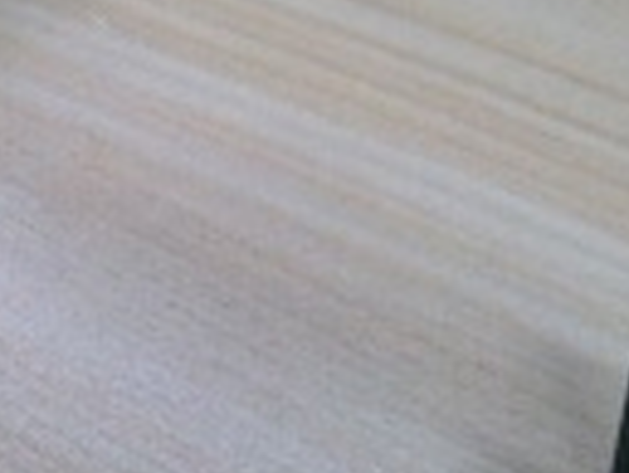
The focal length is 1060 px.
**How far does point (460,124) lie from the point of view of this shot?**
About 13.7 cm from the camera.

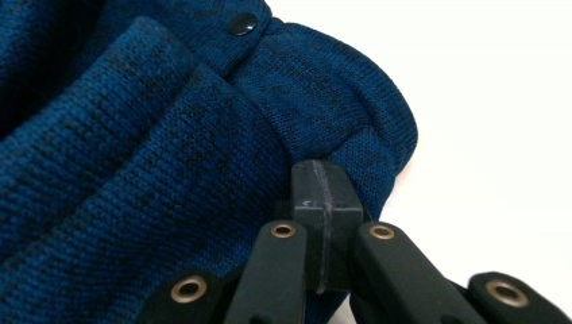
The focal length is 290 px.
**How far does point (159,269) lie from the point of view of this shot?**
About 8.9 cm from the camera.

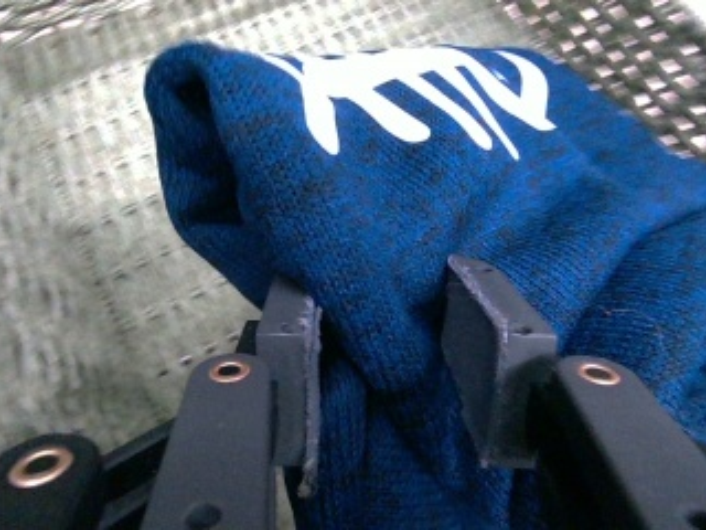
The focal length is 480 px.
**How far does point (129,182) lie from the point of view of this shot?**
About 22.1 cm from the camera.

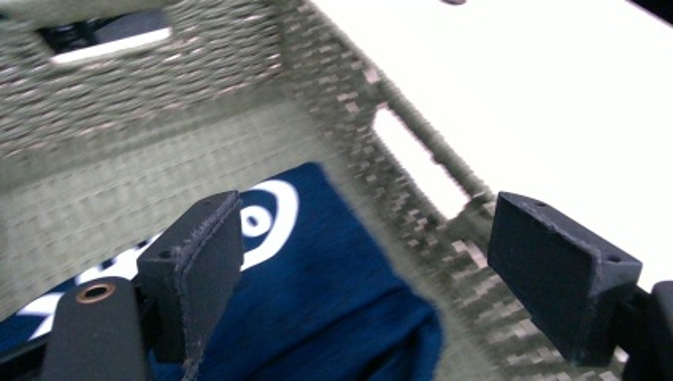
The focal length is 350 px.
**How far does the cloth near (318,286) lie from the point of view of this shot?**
About 18.2 cm from the camera.

